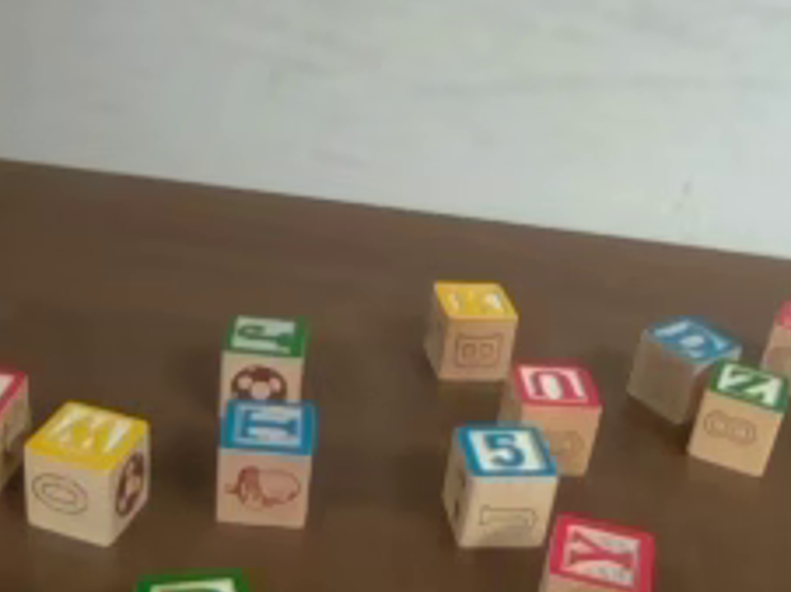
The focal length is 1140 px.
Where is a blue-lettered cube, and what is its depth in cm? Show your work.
Location: (267, 432)
Opposite edges: (261, 525), (269, 402)
Size in pixels = sqrt((269 - 261)**2 + (525 - 402)**2) = 123 px
Real size ~ 4.0 cm
Depth = focal length * real size / size in pixels = 1140 * 4.0 / 123 = 37.1 cm
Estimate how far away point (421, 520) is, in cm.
39.4
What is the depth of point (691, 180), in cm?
60.6
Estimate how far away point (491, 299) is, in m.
0.47
